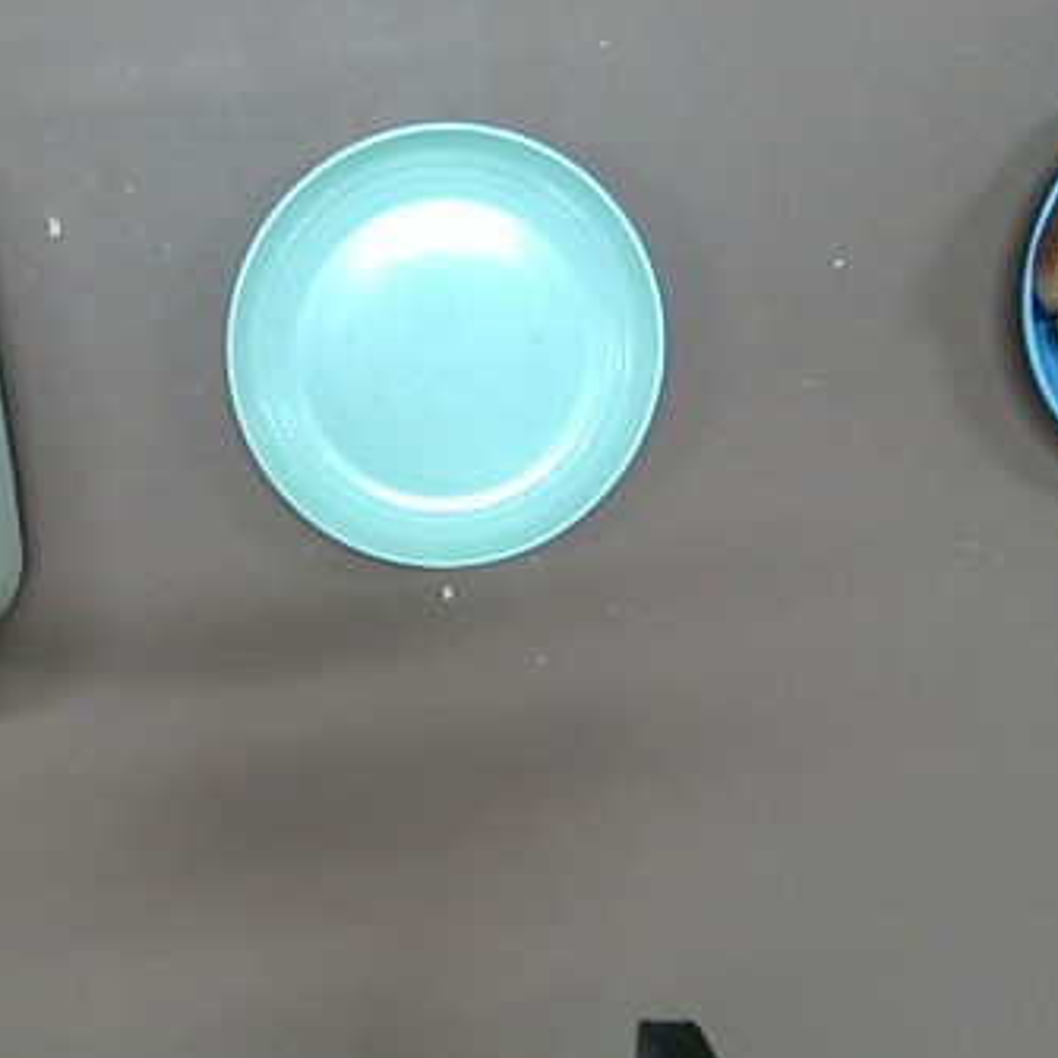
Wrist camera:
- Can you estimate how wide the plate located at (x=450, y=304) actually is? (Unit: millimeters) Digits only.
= 198
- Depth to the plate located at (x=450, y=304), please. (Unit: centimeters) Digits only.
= 56.8
